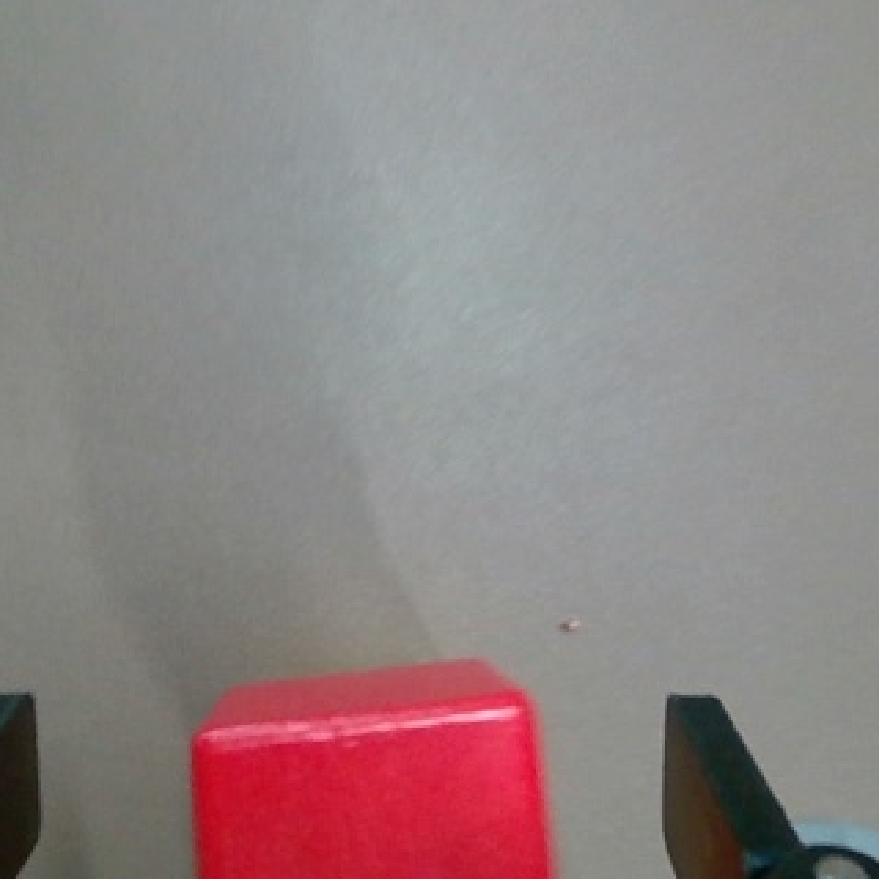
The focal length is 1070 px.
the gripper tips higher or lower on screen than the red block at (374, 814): higher
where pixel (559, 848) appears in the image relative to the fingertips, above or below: below
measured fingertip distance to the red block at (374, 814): 0.6 in
